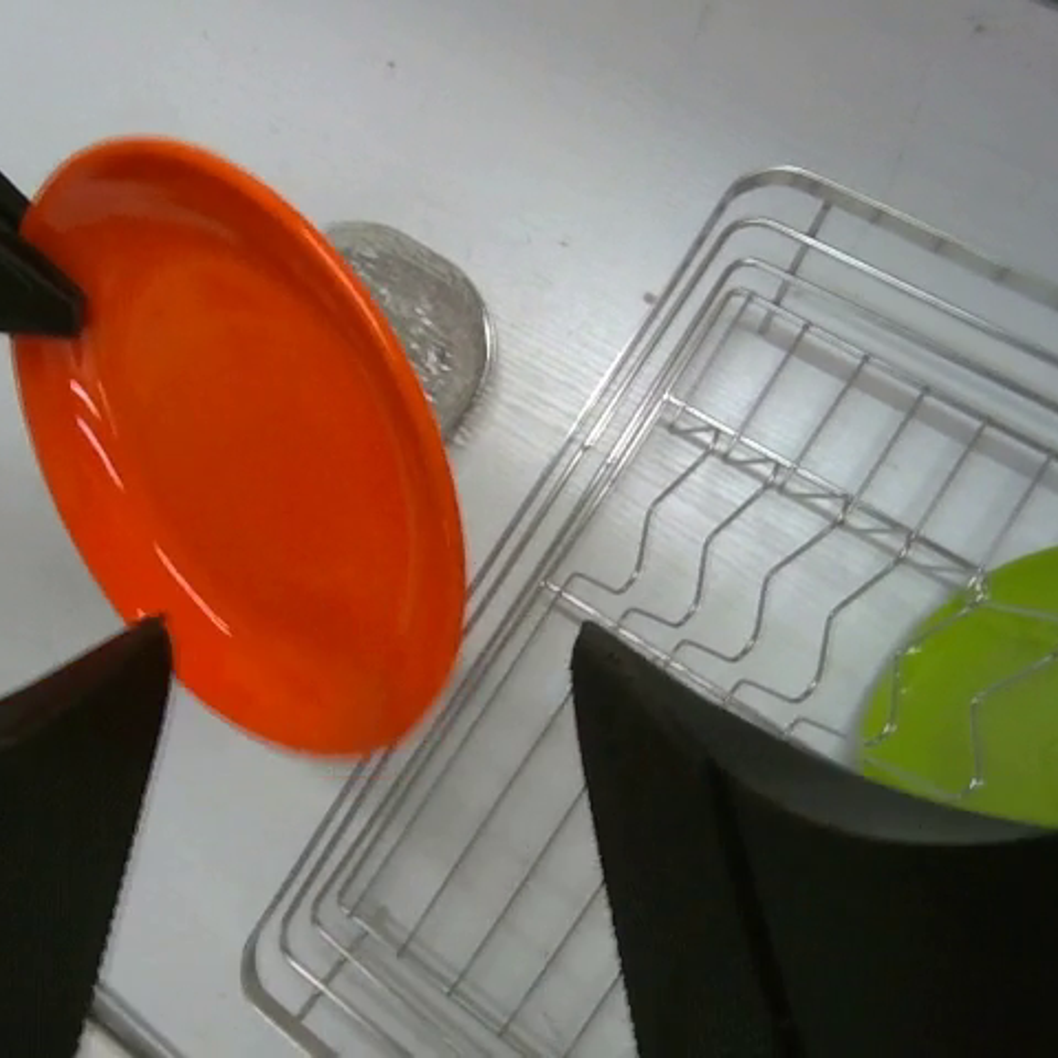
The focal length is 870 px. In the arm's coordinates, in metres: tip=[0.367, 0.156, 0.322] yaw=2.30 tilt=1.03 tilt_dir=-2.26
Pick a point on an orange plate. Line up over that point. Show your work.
Orange plate: pixel (241, 450)
Spot straight below the gripper: (415, 641)
Gap right in the image ≈ -0.046 m
Gap up in the image ≈ 0.045 m
Image right, in the arm's axes = (cos(yaw), sin(yaw)) = (cos(2.30), sin(2.30)) = (-0.666, 0.746)
Image up, in the arm's axes = (-sin(yaw), cos(yaw)) = (-0.746, -0.666)
Move = gap right * image right + gap up * image up = -0.046 * (-0.666, 0.746) + 0.045 * (-0.746, -0.666) = (-0.003, -0.064) m
New position = tip + move = (0.367, 0.156) + (-0.003, -0.064) = (0.364, 0.092) m
Distance to move = sqrt((-0.003)^2 + (-0.064)^2) = 0.064 m
Lined up before moving (within 0.02 m)? 0.064 >= 0.02, so no
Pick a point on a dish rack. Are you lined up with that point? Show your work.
Dish rack: pixel (854, 408)
Spot straight below the gripper: (415, 641)
Gap right in the image ≈ 0.153 m
Gap up in the image ≈ 0.118 m
Image right, in the arm's axes = (cos(yaw), sin(yaw)) = (cos(2.30), sin(2.30)) = (-0.666, 0.746)
Image up, in the arm's axes = (-sin(yaw), cos(yaw)) = (-0.746, -0.666)
Move = gap right * image right + gap up * image up = 0.153 * (-0.666, 0.746) + 0.118 * (-0.746, -0.666) = (-0.190, 0.036) m
New position = tip + move = (0.367, 0.156) + (-0.190, 0.036) = (0.177, 0.192) m
Distance to move = sqrt((-0.190)^2 + 0.036^2) = 0.193 m
Lined up (within 0.02 m)? 0.193 >= 0.02, so no
